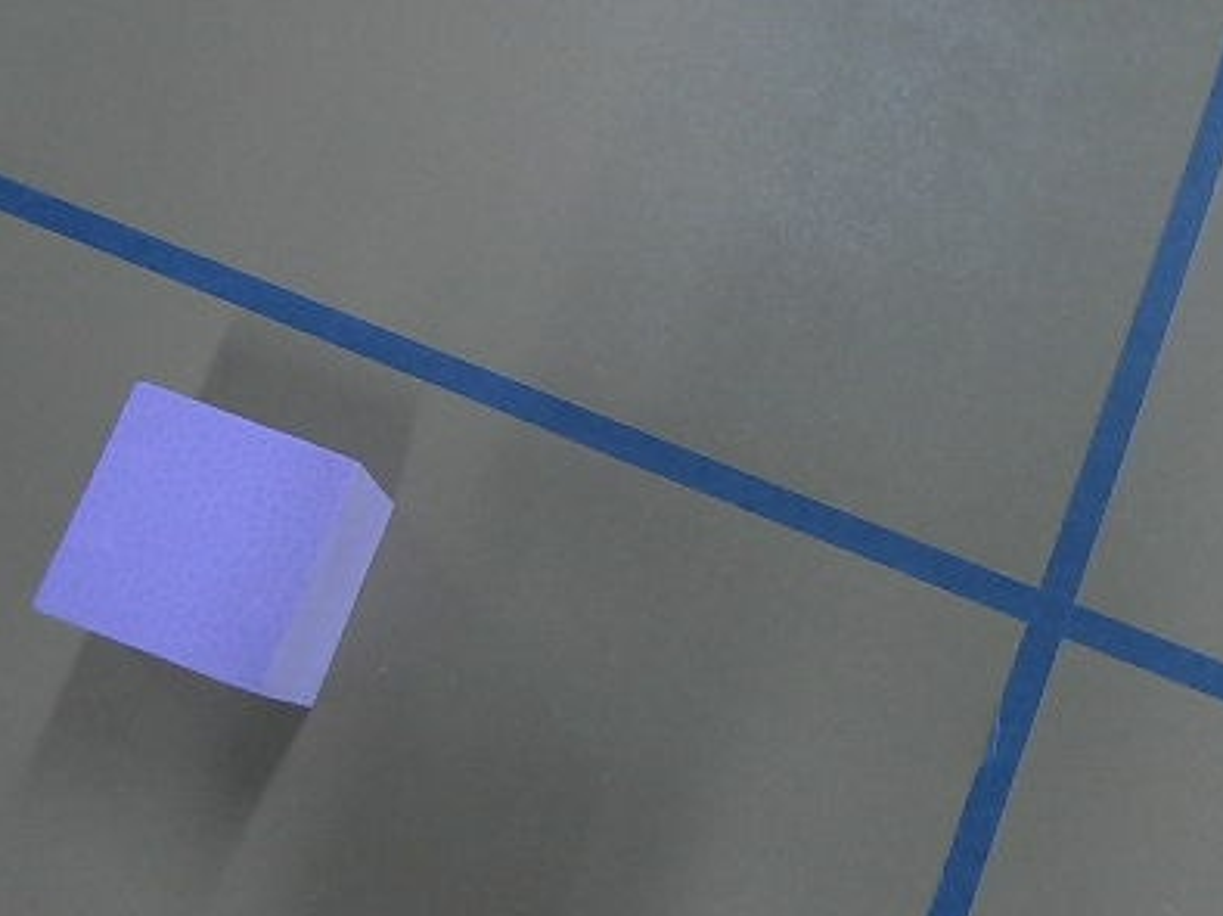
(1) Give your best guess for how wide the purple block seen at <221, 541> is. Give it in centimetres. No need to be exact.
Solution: It measures about 8 cm.
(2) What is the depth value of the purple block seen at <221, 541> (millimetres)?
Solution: 351 mm, roughly.
